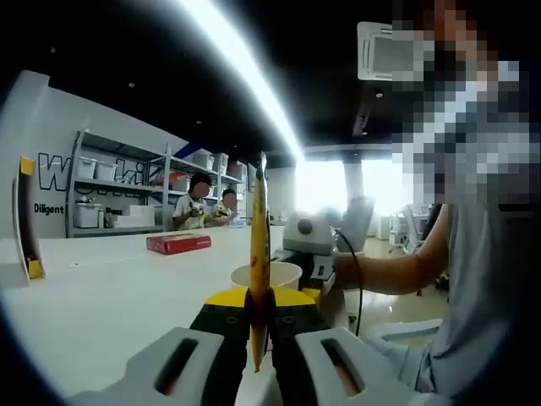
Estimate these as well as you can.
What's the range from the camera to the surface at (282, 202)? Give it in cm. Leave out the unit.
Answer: 483.9
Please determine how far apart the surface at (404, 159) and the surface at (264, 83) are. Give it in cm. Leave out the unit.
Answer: 406.0
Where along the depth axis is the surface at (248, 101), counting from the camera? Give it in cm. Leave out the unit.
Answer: 271.4
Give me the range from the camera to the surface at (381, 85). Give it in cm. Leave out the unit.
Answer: 179.1
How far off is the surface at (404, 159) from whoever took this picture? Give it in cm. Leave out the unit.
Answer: 363.6
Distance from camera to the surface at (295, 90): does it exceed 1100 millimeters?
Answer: Yes.
